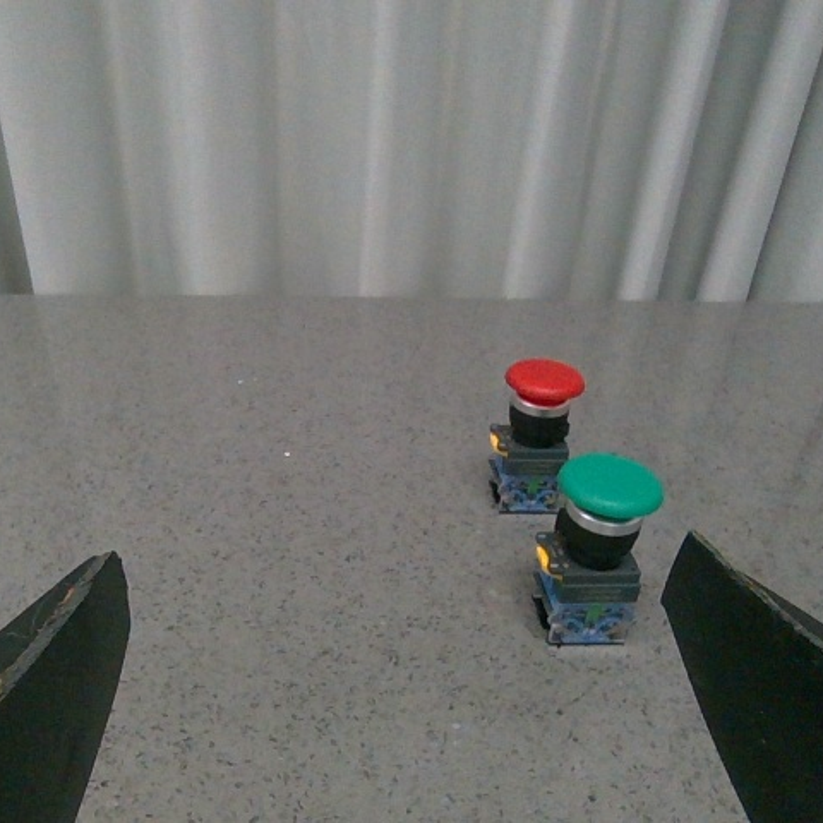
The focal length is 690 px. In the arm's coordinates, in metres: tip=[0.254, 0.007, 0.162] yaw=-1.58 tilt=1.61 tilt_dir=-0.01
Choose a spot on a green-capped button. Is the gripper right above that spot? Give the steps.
Green-capped button: at (611, 489)
Spot straight below the gripper: below the picture
Gap right in the picture ≈ 0.102 m
Gap up in the picture ≈ 0.136 m
Picture right, in the arm's axes = (cos(yaw), sin(yaw)) = (cos(-1.58), sin(-1.58)) = (-0.009, -1.000)
Picture up, in the arm's axes = (-sin(yaw), cos(yaw)) = (1.000, -0.009)
Move = gap right × picture right + gap up × picture up = 0.102 × (-0.009, -1.000) + 0.136 × (1.000, -0.009) = (0.135, -0.103) m
Target = tip + move = (0.254, 0.007) + (0.135, -0.103) = (0.389, -0.096) m
Length of the move = √(0.135² + (-0.103)²) = 0.170 m
Lined up (within 0.02 m)? 0.170 ≥ 0.02, so no
